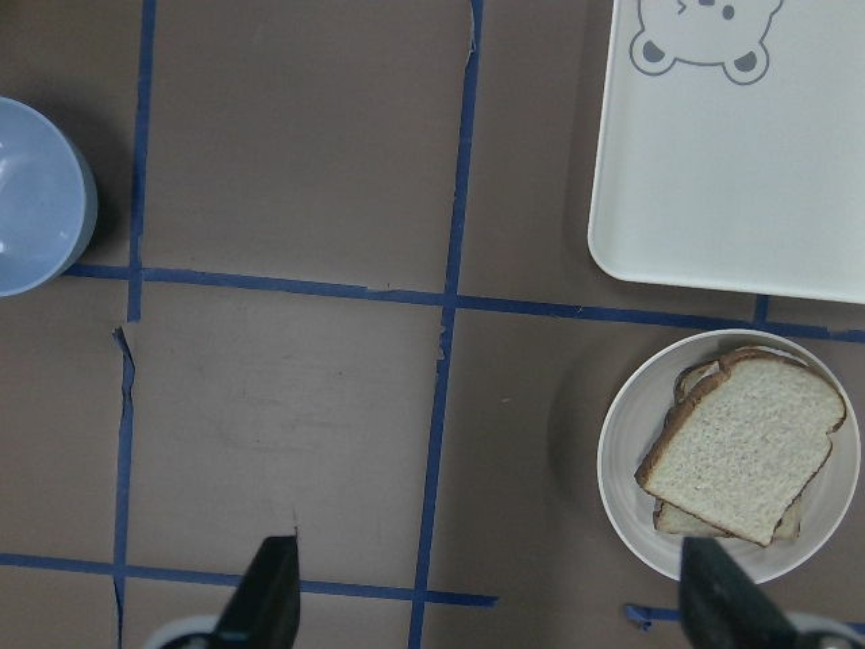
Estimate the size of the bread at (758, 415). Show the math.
Actual size ≈ 13.4 cm
Opposite edges: (701, 519), (791, 358)
Apparent size = sqrt((791 - 701)^2 + (519 - 358)^2) = 184 px
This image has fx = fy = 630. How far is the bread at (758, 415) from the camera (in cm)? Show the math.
Distance = focal length * actual size / apparent size = 630 * 13.4 / 184 = 45.9 cm
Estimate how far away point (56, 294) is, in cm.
47.4
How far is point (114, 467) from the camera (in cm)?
48.6
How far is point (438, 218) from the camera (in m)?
0.472
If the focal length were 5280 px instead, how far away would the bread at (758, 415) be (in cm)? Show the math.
Distance = focal length * actual size / apparent size = 5280 * 13.4 / 184 = 384.5 cm
